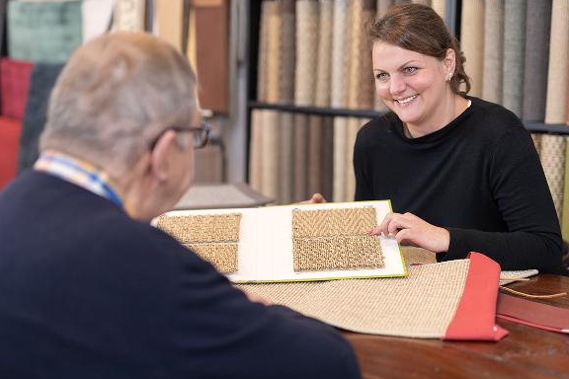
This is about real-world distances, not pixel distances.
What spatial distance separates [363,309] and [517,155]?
0.83 metres

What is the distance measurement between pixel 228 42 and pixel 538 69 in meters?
1.76

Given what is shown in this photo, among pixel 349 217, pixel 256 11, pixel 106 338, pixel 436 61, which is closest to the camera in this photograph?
pixel 106 338

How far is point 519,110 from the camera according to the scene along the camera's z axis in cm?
339

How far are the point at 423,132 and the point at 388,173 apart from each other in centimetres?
16

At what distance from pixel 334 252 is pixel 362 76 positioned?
83.5 inches

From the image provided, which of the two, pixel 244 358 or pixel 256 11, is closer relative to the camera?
pixel 244 358

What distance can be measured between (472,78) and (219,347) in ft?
8.58

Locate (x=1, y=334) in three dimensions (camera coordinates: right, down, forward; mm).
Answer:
(-357, 182, 1128)

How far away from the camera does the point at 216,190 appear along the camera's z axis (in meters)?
3.65

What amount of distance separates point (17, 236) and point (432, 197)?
59.5 inches

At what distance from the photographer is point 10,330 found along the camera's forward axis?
44.3 inches

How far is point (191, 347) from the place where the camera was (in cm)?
110

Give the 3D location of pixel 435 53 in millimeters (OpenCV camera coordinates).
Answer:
(399, -360, 2367)

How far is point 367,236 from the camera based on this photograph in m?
1.92

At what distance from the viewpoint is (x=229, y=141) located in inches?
191

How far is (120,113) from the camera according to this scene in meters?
1.17

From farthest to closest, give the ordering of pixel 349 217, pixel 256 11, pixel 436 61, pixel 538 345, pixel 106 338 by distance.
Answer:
pixel 256 11 > pixel 436 61 > pixel 349 217 > pixel 538 345 > pixel 106 338

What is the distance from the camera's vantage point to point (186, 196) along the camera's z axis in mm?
3535

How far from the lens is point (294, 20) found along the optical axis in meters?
4.20

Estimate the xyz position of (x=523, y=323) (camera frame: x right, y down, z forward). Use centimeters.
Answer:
(42, 24, 160)

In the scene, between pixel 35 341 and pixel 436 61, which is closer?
pixel 35 341

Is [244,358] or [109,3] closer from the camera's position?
[244,358]
